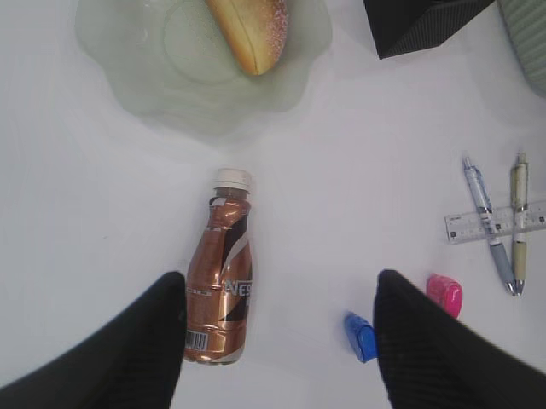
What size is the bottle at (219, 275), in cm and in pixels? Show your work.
True size ≈ 16.2 cm
Endpoints: (216, 363), (223, 168)
Size in the image = √((223 − 216)² + (363 − 168)²) = 195 px
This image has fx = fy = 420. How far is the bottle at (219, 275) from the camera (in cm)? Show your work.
Distance = focal length × true size / size in the image = 420 × 16.2 / 195 = 34.9 cm
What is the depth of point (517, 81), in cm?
46.0
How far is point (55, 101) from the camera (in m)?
0.398
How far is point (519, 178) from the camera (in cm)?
44.2
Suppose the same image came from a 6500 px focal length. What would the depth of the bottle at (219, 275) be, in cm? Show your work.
Distance = focal length × true size / size in the image = 6500 × 16.2 / 195 = 540.0 cm
